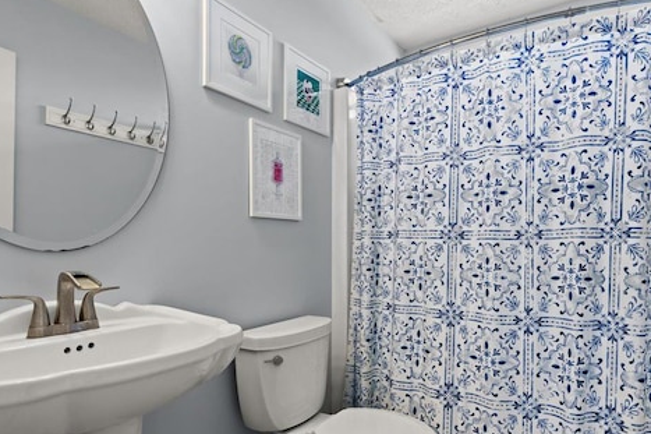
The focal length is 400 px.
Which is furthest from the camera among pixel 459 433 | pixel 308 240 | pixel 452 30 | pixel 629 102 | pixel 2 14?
pixel 452 30

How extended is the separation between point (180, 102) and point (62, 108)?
36cm

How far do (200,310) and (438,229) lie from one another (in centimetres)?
99

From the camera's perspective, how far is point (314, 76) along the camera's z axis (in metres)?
1.95

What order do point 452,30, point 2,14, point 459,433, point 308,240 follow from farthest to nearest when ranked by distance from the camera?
point 452,30 > point 308,240 > point 459,433 > point 2,14

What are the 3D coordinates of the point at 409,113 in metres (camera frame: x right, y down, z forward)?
(0.38, -0.45, 1.80)

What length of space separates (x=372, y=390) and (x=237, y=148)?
4.02 feet

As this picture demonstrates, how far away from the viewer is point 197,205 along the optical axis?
141 cm

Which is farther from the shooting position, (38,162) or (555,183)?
(555,183)

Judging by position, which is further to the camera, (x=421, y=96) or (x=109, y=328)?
(x=421, y=96)

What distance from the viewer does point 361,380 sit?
1.83 meters

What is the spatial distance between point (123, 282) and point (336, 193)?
112cm

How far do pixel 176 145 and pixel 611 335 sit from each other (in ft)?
5.24

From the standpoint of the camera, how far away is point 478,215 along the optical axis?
5.19ft

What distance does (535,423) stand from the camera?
1.42m

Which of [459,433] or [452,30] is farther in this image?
[452,30]

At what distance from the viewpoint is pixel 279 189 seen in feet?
5.66

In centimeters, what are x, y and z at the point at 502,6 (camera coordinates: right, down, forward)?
(102, -120, 234)

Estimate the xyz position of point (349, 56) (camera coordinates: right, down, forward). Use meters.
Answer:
(0.13, -0.86, 2.24)

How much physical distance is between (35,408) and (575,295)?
154 centimetres

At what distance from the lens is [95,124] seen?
1.16 meters

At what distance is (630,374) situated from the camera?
1267mm

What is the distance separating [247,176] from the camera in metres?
1.59
